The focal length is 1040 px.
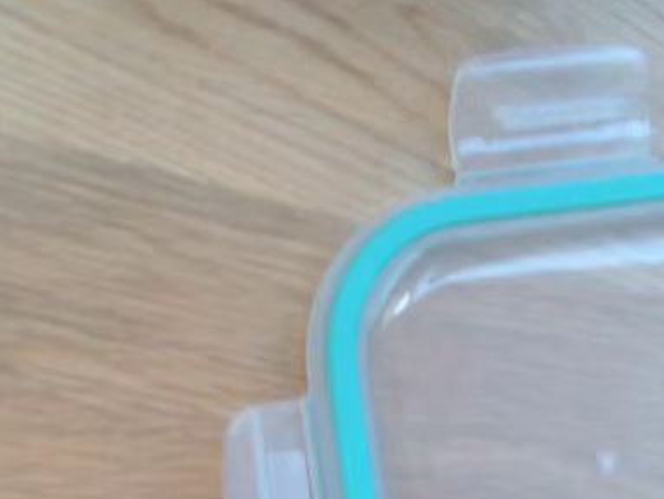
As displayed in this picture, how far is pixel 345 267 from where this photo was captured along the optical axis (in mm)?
231

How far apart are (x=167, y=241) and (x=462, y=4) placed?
0.089m

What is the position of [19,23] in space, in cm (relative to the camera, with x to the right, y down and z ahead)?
(-6.5, -4.7, 21.8)

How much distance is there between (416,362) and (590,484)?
5.0 centimetres

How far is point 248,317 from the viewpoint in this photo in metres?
0.223

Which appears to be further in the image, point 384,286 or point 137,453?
point 384,286

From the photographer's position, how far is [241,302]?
0.223m

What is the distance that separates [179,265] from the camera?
0.221 meters

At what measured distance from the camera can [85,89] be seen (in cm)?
22.0

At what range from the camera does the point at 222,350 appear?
22.1cm

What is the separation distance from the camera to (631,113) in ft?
0.842

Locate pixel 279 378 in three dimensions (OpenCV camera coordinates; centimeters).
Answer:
(-1.1, 2.8, 22.3)

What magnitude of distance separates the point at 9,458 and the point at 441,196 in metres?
0.110

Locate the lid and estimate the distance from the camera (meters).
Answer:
(574, 444), 0.241 meters

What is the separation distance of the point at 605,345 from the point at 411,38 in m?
0.084

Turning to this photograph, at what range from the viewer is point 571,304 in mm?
245
